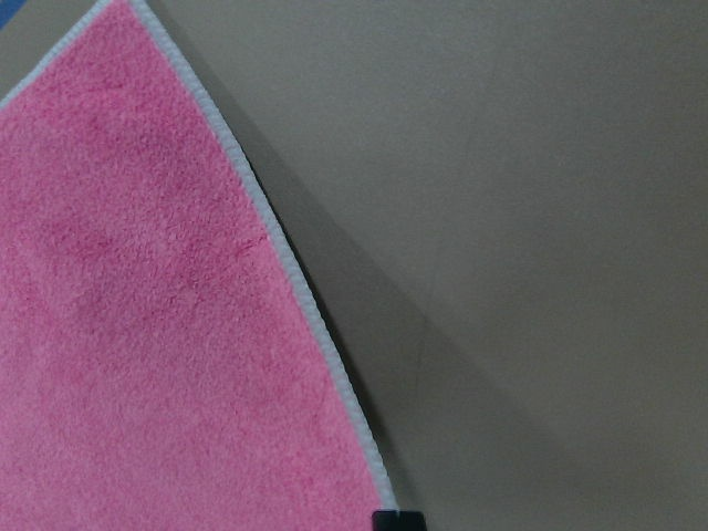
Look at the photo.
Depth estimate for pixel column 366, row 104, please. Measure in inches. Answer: 7.8
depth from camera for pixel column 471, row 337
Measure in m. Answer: 0.191
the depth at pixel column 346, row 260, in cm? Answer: 20.1
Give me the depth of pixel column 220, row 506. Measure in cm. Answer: 20.9
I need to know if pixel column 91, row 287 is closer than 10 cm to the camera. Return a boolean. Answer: False
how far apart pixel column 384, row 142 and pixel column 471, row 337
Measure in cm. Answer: 8.1
